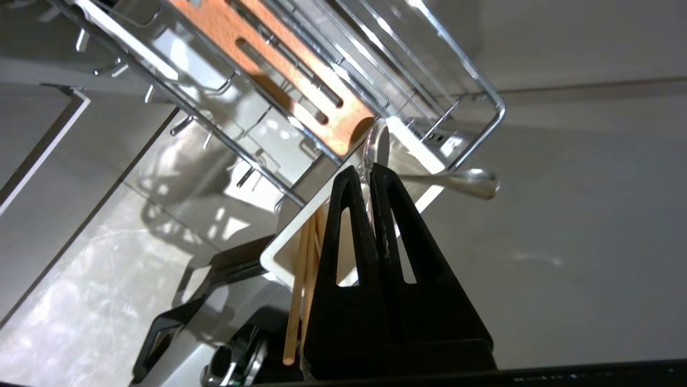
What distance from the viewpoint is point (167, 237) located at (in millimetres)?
866

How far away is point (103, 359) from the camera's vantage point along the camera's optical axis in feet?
3.011

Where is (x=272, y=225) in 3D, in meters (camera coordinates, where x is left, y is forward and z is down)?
(0.183, 0.910, 0.073)

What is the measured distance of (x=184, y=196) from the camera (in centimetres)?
85.0

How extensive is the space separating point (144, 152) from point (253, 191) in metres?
0.260

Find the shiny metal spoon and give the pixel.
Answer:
[465, 180]

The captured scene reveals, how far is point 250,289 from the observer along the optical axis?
650 mm

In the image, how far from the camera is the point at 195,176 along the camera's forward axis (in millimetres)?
842

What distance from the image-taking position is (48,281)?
0.838m

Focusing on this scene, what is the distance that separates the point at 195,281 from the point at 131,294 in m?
0.162

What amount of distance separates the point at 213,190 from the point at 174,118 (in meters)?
0.186

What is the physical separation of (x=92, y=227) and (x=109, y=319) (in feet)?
0.826

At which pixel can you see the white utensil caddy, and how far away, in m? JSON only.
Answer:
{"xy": [272, 257], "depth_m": 0.285}

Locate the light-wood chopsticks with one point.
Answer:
(301, 279)

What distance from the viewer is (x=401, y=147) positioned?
0.288 metres

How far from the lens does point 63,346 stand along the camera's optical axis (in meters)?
0.890

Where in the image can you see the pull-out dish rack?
(480, 91)

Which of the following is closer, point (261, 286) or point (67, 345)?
point (261, 286)

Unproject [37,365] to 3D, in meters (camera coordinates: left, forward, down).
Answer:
(0.781, 0.893, 0.431)
